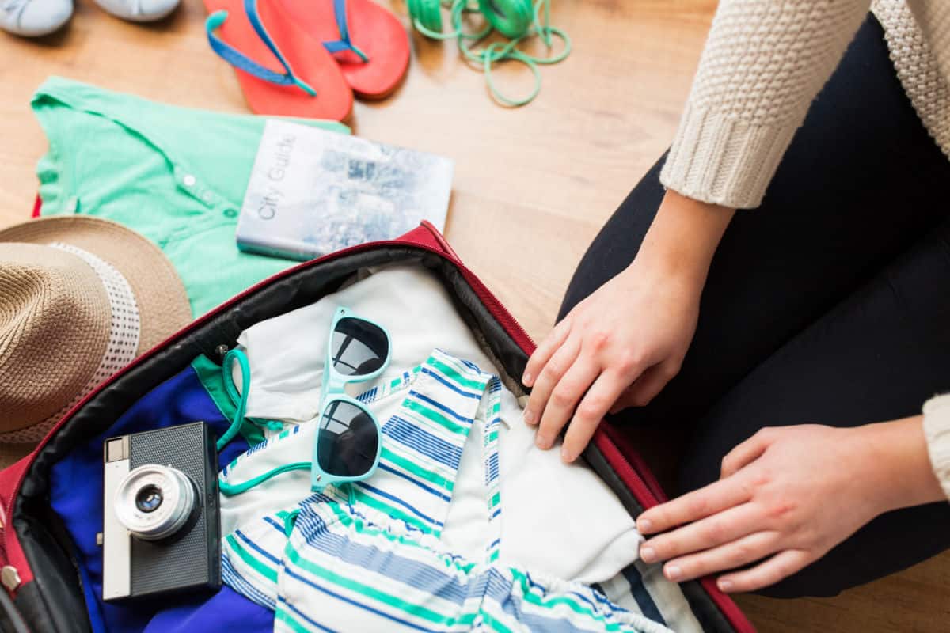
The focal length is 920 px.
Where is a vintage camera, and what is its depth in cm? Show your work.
Pixel: (161, 513)
Edges: (153, 597), (168, 428)
Span in the image = sqrt((168 - 153)^2 + (597 - 428)^2) = 170 px
Real span: about 11.9 cm
Distance from the camera = focal length * real span / span in the image = 920 * 11.9 / 170 = 64.4 cm
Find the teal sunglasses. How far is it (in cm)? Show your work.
Pixel: (343, 411)
Edges: (339, 483), (358, 316)
Span in the image = sqrt((358 - 339)^2 + (483 - 316)^2) = 168 px
Real span: about 12.7 cm
Distance from the camera = focal length * real span / span in the image = 920 * 12.7 / 168 = 69.5 cm
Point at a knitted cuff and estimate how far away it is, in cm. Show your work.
Pixel: (723, 157)
Edges: (666, 161), (784, 153)
Span in the image = sqrt((784 - 666)^2 + (161 - 153)^2) = 118 px
Real span: about 8.0 cm
Distance from the camera = focal length * real span / span in the image = 920 * 8.0 / 118 = 62.4 cm
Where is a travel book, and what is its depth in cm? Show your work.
Pixel: (336, 193)
Edges: (245, 198), (450, 183)
Span in the image = sqrt((450 - 245)^2 + (198 - 183)^2) = 206 px
Real span: about 20.7 cm
Distance from the camera = focal length * real span / span in the image = 920 * 20.7 / 206 = 92.4 cm
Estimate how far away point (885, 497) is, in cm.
59.5
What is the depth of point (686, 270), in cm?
66.5
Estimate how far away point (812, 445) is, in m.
0.608
